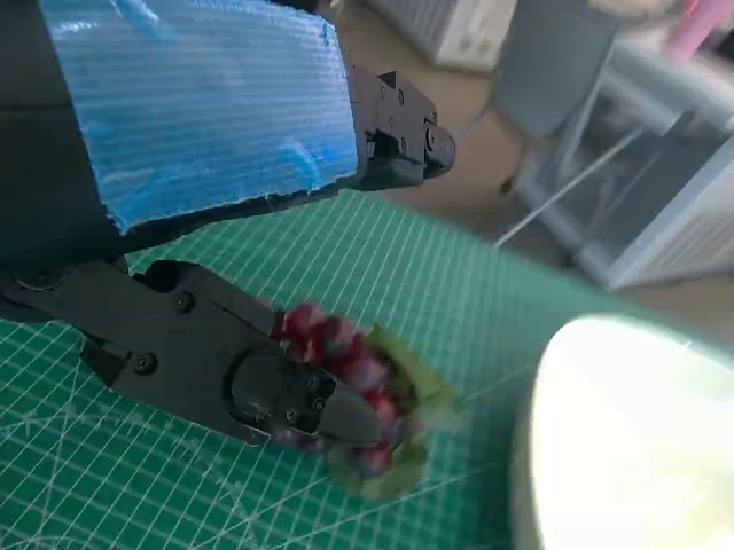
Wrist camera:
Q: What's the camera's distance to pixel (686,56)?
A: 4.2 ft.
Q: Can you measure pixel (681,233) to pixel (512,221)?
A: 2.0 ft.
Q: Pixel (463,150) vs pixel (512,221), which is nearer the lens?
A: Pixel (512,221).
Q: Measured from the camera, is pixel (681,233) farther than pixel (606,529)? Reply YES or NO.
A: YES.
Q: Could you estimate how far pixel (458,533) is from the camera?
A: 0.8 ft.
